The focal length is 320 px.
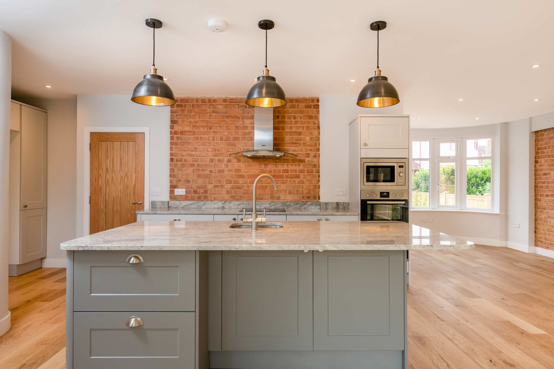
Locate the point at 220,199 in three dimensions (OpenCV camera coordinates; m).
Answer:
(-0.81, 0.21, 4.53)

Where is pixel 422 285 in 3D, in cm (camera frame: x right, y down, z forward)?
(178, 124, 388)

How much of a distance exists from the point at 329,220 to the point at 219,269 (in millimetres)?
2126

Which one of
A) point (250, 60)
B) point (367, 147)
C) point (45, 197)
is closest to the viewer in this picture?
point (250, 60)

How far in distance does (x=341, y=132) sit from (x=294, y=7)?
2407 millimetres

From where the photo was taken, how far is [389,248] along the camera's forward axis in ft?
5.39

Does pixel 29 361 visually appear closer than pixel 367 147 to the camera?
Yes

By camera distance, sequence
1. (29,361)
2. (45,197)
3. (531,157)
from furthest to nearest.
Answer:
(531,157)
(45,197)
(29,361)

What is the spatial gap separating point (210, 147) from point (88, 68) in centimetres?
171

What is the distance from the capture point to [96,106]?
446 cm

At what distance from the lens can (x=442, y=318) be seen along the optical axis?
9.53ft

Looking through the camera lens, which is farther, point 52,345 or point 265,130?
point 265,130

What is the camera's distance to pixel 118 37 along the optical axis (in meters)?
2.71

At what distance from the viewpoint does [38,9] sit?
2.29 m

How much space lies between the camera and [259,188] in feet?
14.7

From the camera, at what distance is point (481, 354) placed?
229 centimetres

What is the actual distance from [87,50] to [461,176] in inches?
278

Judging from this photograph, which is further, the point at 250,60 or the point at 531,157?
the point at 531,157

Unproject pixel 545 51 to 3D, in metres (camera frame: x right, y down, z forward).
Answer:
(2.51, -1.24, 2.96)

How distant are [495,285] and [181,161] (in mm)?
4370

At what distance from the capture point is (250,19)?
2.43 metres

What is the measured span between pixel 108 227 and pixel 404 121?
420 centimetres

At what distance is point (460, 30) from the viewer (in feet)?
8.40
